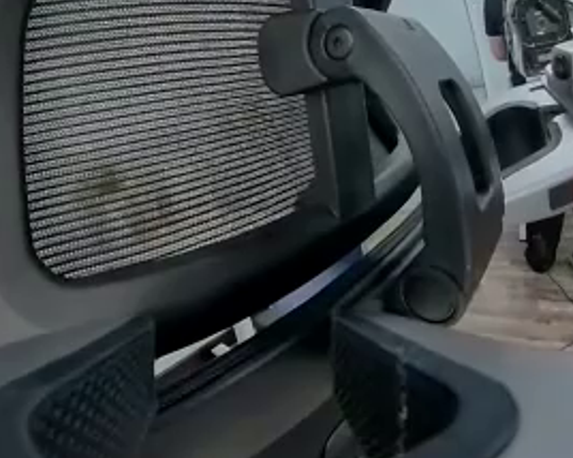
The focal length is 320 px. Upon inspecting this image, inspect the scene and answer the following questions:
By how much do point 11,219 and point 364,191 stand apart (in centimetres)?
12.0

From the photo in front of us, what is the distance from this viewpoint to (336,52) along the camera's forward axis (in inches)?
3.71

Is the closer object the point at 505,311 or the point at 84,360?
the point at 84,360

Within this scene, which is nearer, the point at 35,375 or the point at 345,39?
the point at 35,375

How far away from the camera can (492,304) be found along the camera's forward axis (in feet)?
5.472

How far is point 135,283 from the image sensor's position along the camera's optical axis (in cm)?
9.1

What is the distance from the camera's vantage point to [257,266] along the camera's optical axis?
109mm

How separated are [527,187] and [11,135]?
0.786 feet

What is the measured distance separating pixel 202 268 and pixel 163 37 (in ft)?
0.245

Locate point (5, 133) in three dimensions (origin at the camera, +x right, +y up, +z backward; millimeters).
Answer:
(-77, 22, -66)

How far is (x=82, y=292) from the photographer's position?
3.32 inches

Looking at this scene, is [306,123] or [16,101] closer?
[16,101]

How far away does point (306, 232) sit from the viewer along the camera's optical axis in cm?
11.7

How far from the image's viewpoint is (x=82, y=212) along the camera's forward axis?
86mm

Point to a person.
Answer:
(531, 5)

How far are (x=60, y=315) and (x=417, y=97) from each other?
0.425 ft

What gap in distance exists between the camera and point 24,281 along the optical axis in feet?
0.254

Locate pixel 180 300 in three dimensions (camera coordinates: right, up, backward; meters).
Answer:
(-0.032, -0.023, -0.099)
